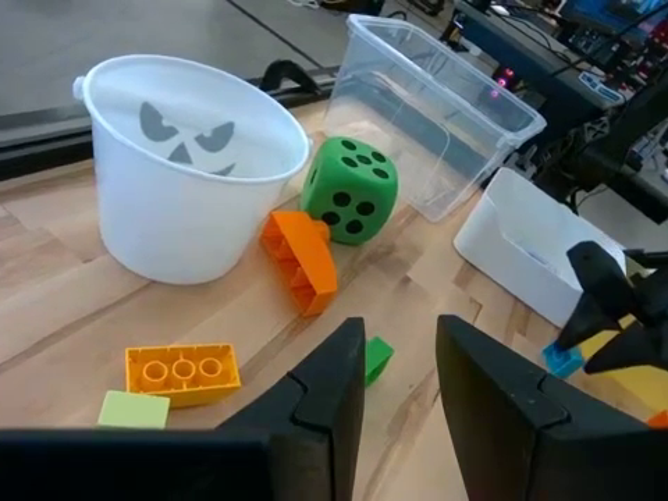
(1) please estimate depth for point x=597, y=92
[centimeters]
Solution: 104.3 centimeters
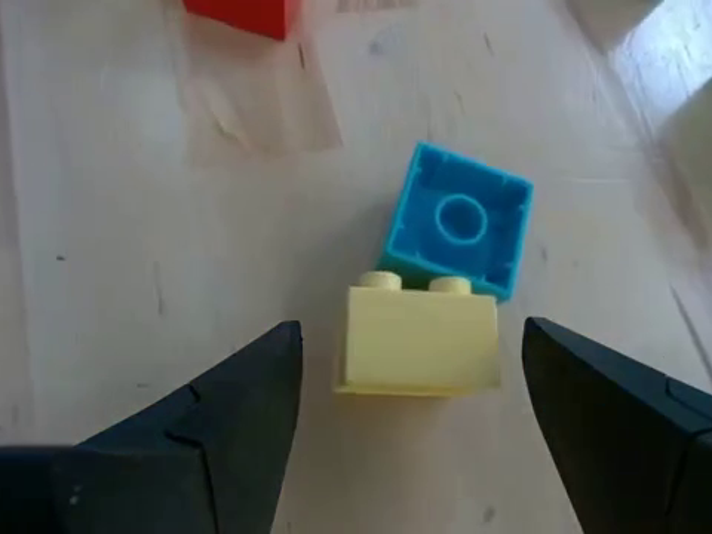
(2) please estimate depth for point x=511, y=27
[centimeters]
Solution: 16.8 centimeters
